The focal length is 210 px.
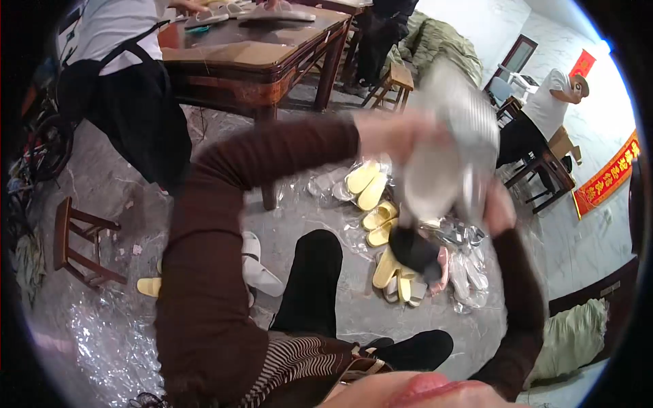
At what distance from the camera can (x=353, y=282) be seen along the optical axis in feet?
3.31

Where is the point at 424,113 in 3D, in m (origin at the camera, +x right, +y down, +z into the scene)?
(0.133, -0.126, 0.241)

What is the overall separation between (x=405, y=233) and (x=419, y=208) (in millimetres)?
183

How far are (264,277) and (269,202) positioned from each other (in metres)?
0.39

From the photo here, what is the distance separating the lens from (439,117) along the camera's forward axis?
0.24 m

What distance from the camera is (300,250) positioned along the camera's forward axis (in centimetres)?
58.3

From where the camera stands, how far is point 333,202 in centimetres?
114.6

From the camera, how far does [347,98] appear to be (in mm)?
1770

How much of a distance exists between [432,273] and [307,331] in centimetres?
34.6

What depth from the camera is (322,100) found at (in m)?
1.48

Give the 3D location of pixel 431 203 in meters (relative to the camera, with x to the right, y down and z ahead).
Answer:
(0.138, -0.004, 0.253)

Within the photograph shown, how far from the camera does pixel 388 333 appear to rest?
90.0 centimetres

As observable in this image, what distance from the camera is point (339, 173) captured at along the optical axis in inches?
46.59

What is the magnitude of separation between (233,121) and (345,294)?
1.52 m

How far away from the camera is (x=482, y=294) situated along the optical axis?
99.3 cm

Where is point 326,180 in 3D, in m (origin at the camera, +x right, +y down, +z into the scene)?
(0.001, -0.148, 1.154)
